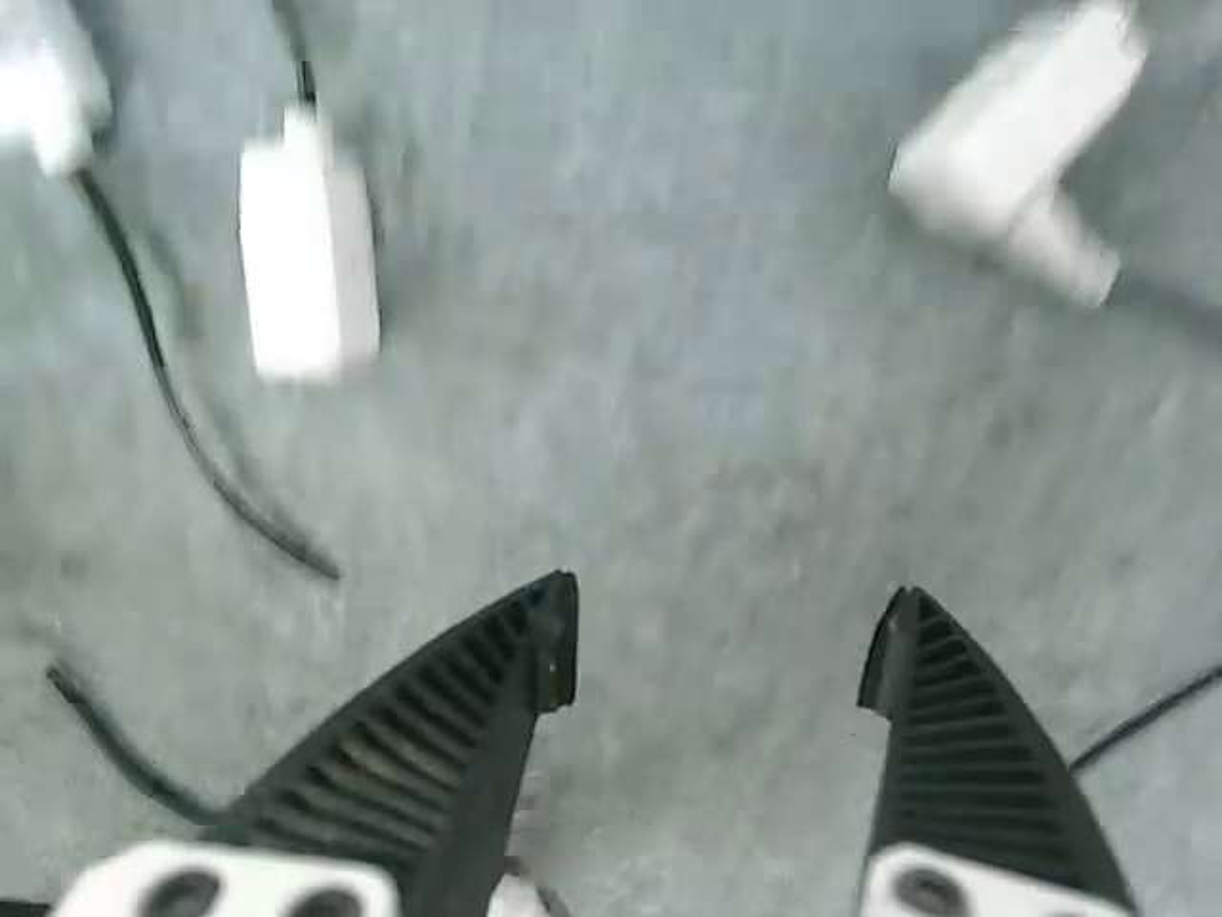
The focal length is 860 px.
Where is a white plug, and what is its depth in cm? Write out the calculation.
Position in the image: (302, 220)
Endpoints: (241, 249), (370, 236)
Apparent size = √((370 - 241)² + (249 - 236)²) = 130 px
Real size ≈ 2.9 cm
Depth = focal length · real size / apparent size = 860 · 2.9 / 130 = 19.2 cm
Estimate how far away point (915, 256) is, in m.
0.228
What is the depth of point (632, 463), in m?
0.240
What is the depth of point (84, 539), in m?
0.241
